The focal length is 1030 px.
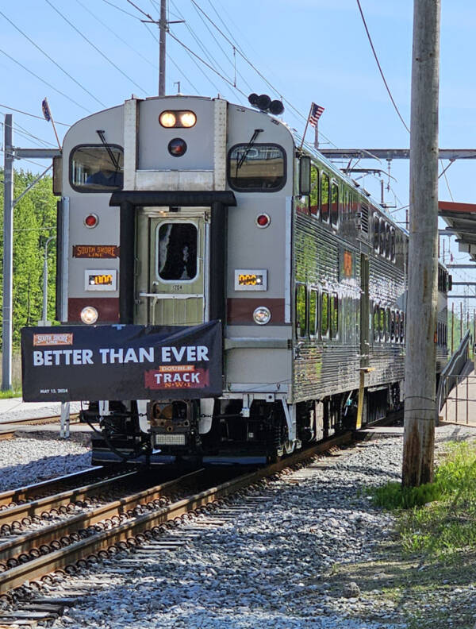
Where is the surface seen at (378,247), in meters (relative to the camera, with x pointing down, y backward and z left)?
(-1.21, -18.61, -2.54)

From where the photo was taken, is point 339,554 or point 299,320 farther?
point 299,320

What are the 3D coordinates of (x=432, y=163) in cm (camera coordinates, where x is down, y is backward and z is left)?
(-170, -1155, -219)

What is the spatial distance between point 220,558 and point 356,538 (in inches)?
60.0

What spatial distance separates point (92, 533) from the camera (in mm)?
8992

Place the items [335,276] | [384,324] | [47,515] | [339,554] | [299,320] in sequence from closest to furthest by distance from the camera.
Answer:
[339,554]
[47,515]
[299,320]
[335,276]
[384,324]

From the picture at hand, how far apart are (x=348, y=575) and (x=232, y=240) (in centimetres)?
511

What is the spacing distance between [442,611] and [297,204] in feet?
21.1

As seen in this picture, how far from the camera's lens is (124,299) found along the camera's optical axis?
11.5 m

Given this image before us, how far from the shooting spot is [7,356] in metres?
30.6

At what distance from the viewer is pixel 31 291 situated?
2785 inches

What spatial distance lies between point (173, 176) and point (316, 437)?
464cm

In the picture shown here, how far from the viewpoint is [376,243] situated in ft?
60.3

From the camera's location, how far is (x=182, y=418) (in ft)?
37.3

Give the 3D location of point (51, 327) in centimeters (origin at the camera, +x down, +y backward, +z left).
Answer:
(14, -1091, 198)

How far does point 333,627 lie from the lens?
6.00 meters

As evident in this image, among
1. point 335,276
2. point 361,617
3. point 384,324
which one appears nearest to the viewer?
point 361,617

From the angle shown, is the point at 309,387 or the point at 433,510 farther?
the point at 309,387

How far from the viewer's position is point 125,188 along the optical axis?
11.7 metres

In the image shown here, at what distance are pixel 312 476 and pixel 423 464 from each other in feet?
6.97

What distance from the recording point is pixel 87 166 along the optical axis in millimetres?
11969

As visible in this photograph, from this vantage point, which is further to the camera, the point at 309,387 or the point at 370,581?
the point at 309,387

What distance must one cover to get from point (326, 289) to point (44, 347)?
4.45 m
